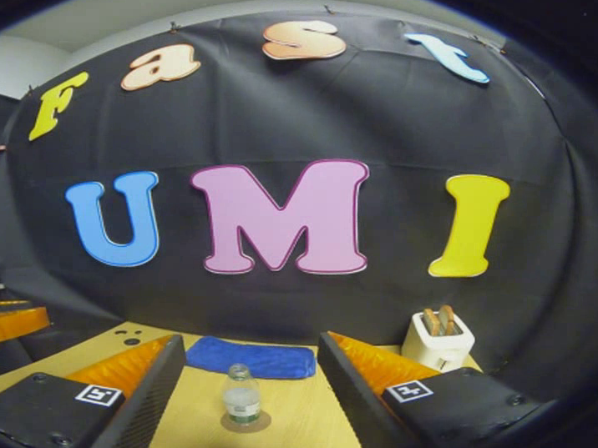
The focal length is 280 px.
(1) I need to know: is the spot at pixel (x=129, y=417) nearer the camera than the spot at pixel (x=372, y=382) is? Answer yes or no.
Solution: yes
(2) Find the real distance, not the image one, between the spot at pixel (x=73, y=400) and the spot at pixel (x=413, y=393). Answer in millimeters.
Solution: 116 millimetres
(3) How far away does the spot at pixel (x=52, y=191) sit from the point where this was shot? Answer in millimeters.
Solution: 635 millimetres
